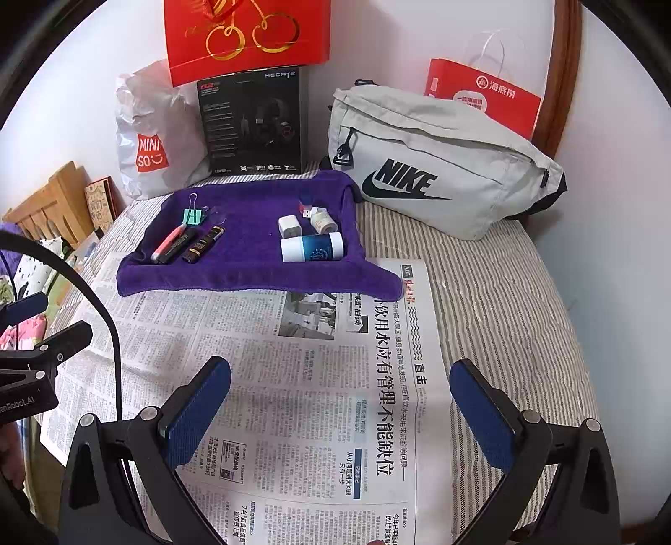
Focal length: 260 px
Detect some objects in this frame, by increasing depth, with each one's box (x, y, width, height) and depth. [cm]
newspaper: [41, 253, 412, 292]; 20.7 cm
white blue bottle: [281, 232, 63, 30]; 31.1 cm
white Nike bag: [328, 85, 237, 155]; 32.6 cm
red paper bag: [424, 59, 117, 80]; 33.0 cm
purple towel: [117, 171, 285, 130]; 33.8 cm
white power adapter: [278, 215, 24, 24]; 33.9 cm
teal binder clip: [182, 192, 22, 34]; 37.8 cm
black headphone box: [197, 66, 110, 109]; 40.7 cm

